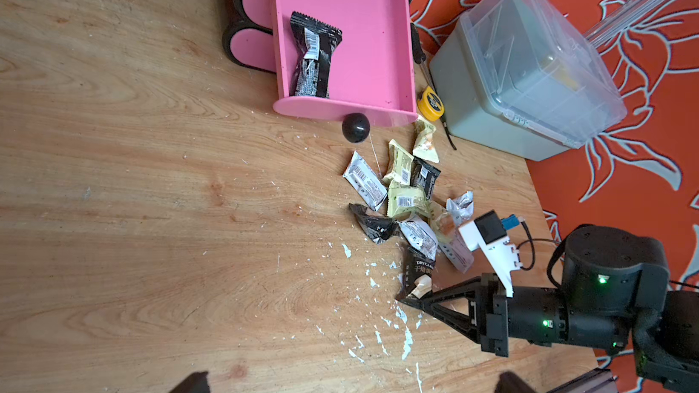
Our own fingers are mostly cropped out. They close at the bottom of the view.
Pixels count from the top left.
Is the black packet located at (317, 36) further left than the gripper is? -> Yes.
How far ahead of your fingertips is the white packet located at (359, 175), counting only the way the gripper faces? -> Around 13.1in.
How much farther forward along the gripper's pointing direction is the black packet located at (317, 36) than the fingertips? -> Around 10.9in.
